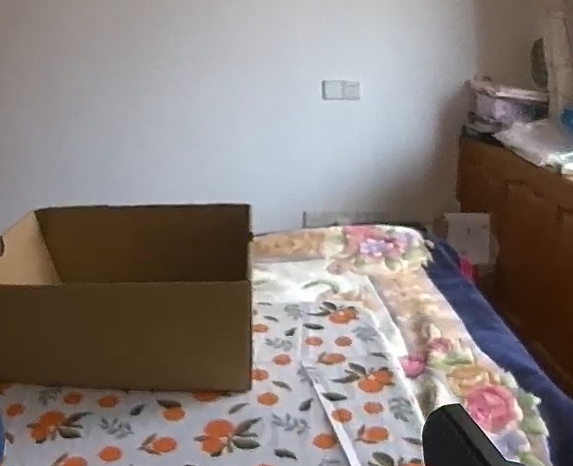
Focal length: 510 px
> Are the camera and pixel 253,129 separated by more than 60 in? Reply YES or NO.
YES.
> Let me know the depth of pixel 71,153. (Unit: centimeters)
212.7
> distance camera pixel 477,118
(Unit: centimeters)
218.7
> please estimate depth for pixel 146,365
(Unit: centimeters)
46.3
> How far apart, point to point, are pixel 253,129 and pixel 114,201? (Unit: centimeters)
71.4
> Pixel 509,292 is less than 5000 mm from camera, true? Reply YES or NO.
YES.
